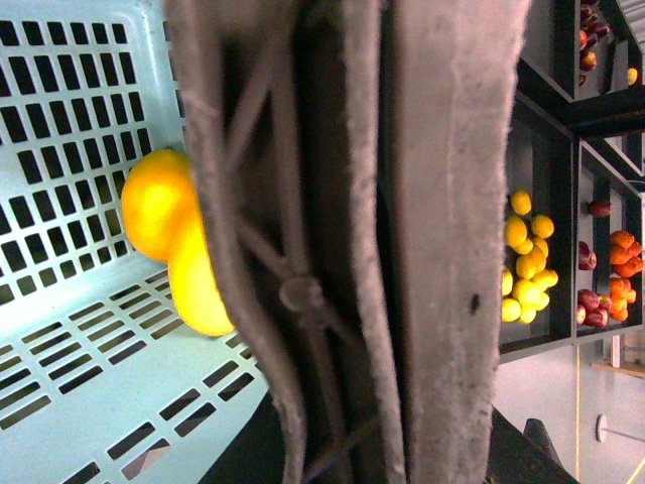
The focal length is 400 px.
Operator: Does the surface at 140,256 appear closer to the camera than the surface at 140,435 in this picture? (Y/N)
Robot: N
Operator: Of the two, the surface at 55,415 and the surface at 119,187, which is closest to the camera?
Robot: The surface at 55,415, I think.
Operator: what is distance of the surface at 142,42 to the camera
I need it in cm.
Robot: Looks like 27.0 cm.
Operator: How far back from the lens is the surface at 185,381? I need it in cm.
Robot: Approximately 22.9 cm.
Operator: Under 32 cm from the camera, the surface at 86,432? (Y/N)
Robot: Y
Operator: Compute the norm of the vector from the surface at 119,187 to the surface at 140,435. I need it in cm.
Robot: Estimated: 17.0 cm.
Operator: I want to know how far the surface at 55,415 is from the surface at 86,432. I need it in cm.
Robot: Roughly 2.4 cm in a straight line.
